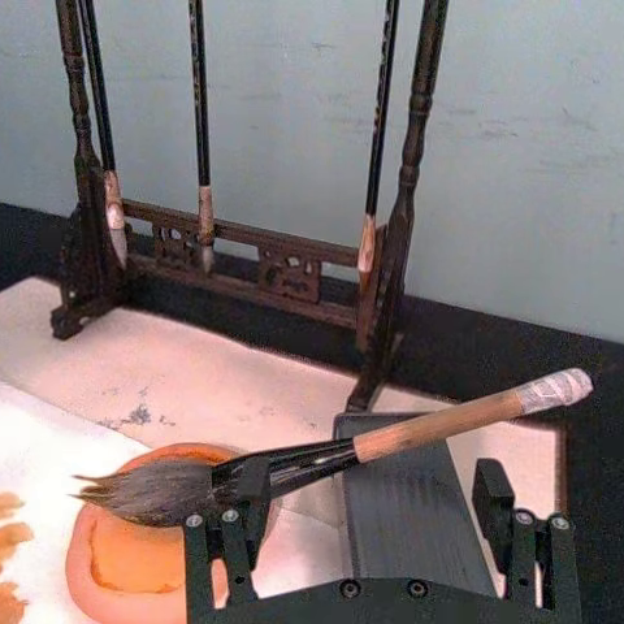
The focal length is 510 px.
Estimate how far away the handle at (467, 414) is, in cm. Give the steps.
Physical span ≈ 11.3 cm
Edge pixels: (355, 446), (589, 381)
Span in pixels = √((589 − 355)² + (446 − 381)²) = 243 px
Distance from the camera = focal length × physical span ÷ span in pixels = 510 × 11.3 ÷ 243 = 23.7 cm
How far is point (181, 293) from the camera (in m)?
0.490
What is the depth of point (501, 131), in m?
0.428
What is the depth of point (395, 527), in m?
0.227
